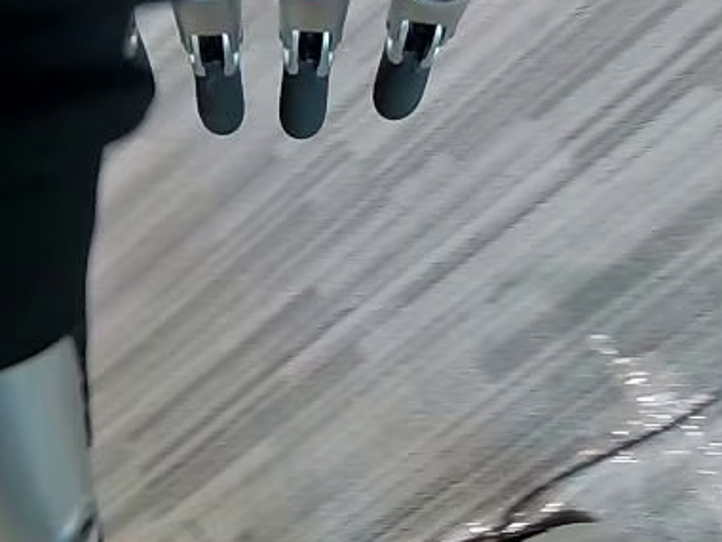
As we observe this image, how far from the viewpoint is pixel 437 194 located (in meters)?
0.771

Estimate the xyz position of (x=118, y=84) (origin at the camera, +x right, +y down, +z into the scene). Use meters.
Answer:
(-0.029, -0.022, 0.065)

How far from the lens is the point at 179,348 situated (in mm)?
798

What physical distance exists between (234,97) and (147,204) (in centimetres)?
78.1

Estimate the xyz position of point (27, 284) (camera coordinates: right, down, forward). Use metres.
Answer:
(-0.039, 0.002, 0.062)

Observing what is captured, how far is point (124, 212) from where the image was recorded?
0.903m

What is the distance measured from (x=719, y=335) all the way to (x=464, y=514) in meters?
0.327

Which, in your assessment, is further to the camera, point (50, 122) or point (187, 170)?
point (187, 170)

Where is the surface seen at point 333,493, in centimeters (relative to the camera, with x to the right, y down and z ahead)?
(-3.4, 26.7, 69.3)

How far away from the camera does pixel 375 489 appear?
26.93 inches

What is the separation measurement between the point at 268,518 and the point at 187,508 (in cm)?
11.6

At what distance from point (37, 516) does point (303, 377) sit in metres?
0.685

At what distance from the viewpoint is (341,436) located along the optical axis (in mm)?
709

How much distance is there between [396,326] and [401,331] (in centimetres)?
1.0

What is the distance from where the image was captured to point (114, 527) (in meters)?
0.741

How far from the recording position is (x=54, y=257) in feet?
0.215

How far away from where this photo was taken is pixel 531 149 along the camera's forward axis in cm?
76.1

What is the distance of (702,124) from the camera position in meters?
0.732

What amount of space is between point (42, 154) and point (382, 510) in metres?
0.683

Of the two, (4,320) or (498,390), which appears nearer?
(4,320)

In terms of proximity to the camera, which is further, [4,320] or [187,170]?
[187,170]
